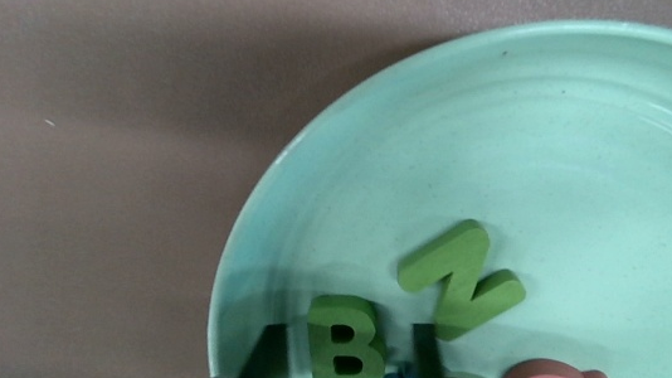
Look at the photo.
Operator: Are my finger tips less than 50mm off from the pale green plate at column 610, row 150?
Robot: nope
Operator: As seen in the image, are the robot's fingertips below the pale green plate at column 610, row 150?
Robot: yep
